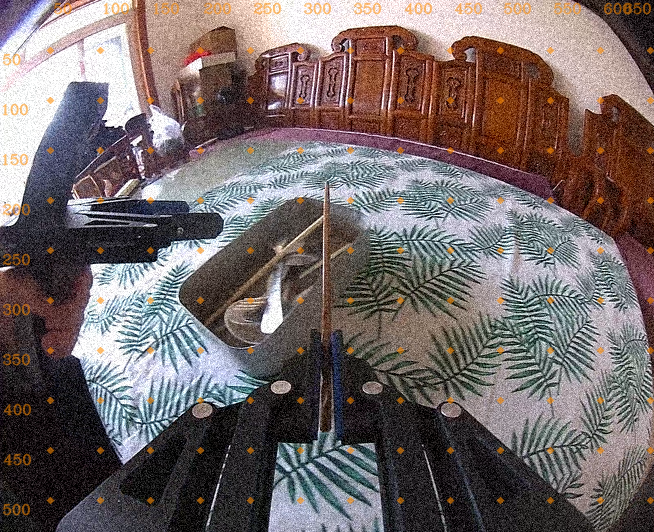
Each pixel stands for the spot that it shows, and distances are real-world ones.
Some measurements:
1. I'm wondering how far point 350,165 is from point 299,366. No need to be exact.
~0.54 m
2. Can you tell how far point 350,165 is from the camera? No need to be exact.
Roughly 0.54 m from the viewpoint.
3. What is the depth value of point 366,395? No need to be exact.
I'd say 0.08 m.
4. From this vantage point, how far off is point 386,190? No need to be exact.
Close to 0.44 m.
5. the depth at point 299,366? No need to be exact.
The depth is 0.09 m.
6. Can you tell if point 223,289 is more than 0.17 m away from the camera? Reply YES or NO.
YES
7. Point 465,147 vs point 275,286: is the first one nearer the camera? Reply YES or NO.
NO
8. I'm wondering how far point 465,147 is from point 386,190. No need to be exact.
About 0.88 m apart.
